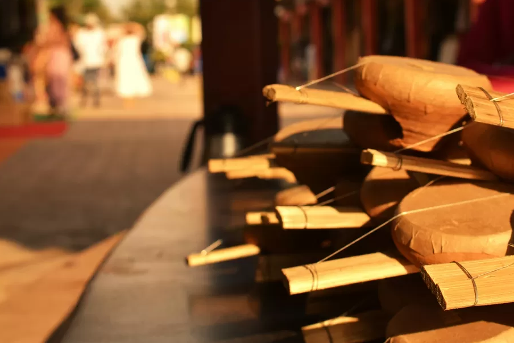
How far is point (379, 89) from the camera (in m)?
0.844
